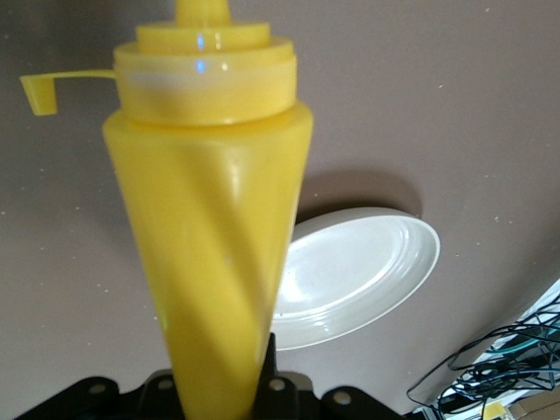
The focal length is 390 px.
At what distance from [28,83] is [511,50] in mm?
263

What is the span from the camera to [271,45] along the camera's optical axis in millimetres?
138

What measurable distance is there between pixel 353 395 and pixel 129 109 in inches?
3.66

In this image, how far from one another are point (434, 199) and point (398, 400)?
778 millimetres

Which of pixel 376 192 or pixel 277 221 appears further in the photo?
pixel 376 192

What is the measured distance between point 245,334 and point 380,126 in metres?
0.189

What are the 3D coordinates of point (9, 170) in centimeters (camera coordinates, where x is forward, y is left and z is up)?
(19.1, 13.6, 2.0)

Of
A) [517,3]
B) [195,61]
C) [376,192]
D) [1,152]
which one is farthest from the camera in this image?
[376,192]

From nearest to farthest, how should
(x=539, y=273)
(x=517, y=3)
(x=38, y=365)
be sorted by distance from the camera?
(x=517, y=3)
(x=38, y=365)
(x=539, y=273)

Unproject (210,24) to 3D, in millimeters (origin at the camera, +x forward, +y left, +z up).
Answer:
(89, 16, 42)

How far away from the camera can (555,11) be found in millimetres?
230

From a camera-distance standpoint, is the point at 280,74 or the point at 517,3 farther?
the point at 517,3

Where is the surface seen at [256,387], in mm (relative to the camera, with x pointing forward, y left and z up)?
(112, 7, -51)

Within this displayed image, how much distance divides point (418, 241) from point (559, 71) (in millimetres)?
156

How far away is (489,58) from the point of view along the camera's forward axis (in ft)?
0.784

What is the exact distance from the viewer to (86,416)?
0.098 meters

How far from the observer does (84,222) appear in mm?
231

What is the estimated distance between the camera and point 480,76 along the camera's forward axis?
24.7 centimetres

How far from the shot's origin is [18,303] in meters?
0.264

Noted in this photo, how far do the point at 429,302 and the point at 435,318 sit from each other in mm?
67

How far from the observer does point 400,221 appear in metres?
0.306

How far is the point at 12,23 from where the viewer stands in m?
0.148

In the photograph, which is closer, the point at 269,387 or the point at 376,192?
the point at 269,387
